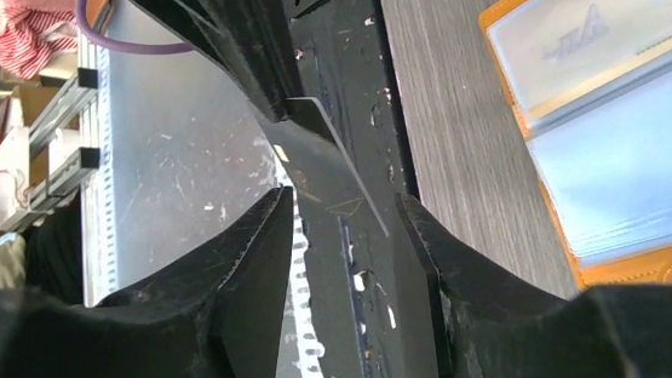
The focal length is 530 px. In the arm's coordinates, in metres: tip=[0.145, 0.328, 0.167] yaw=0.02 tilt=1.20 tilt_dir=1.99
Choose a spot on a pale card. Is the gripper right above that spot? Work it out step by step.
Pale card: at (595, 29)
Where the gripper would land: (552, 209)
Error right in the image: about 0.026 m
Error up in the image: about 0.084 m
Image right, in the arm's axes = (cos(yaw), sin(yaw)) = (cos(0.02), sin(0.02)) = (1.000, 0.020)
Image up, in the arm's axes = (-sin(yaw), cos(yaw)) = (-0.020, 1.000)
Move = error right * image right + error up * image up = 0.026 * (1.000, 0.020) + 0.084 * (-0.020, 1.000) = (0.024, 0.085) m
Target = tip + move = (0.145, 0.328) + (0.024, 0.085) = (0.169, 0.413) m
Distance to move = sqrt(0.024^2 + 0.085^2) = 0.088 m
Lined up (within 0.02 m)? 0.088 >= 0.02, so no
